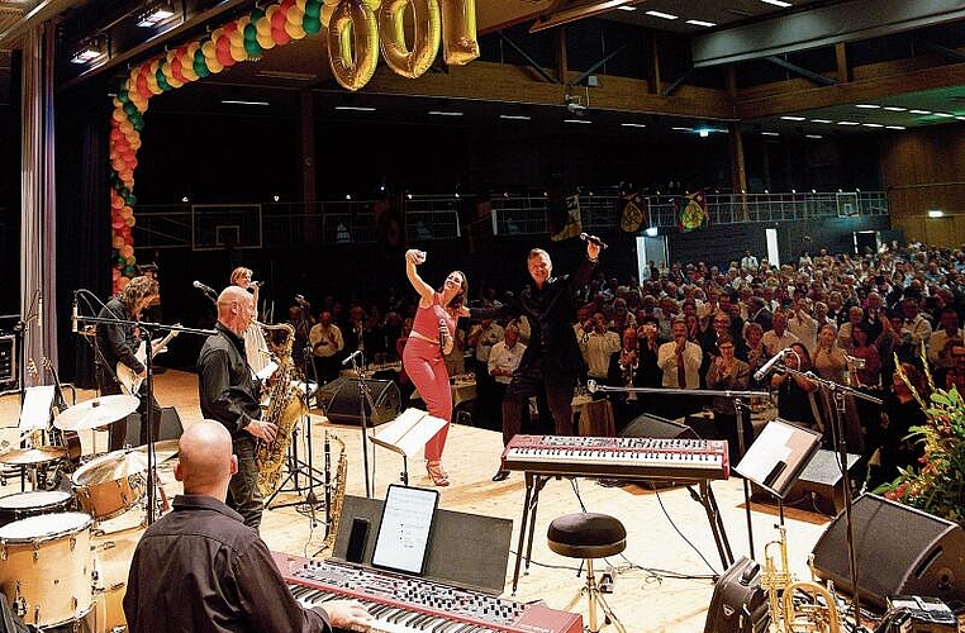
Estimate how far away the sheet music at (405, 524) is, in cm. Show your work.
Opposite edges: (414, 487), (396, 571)
Actual size parallel to the image plane ≈ 30.0 cm
Size in the image = √((414 − 396)² + (571 − 487)²) = 86 px
Focal length ≈ 810 px
Distance = focal length × actual size / size in the image = 810 × 30.0 / 86 = 282.6 cm
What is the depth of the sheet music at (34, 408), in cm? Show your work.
Opposite edges: (40, 385), (32, 431)
Actual size parallel to the image plane ≈ 27.6 cm
Size in the image = √((40 − 32)² + (431 − 385)²) = 47 px
Distance = focal length × actual size / size in the image = 810 × 27.6 / 47 = 475.7 cm
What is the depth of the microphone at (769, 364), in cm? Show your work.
Opposite edges: (755, 380), (791, 349)
Actual size parallel to the image plane ≈ 18.4 cm
Size in the image = √((791 − 755)² + (380 − 349)²) = 48 px
Distance = focal length × actual size / size in the image = 810 × 18.4 / 48 = 310.5 cm
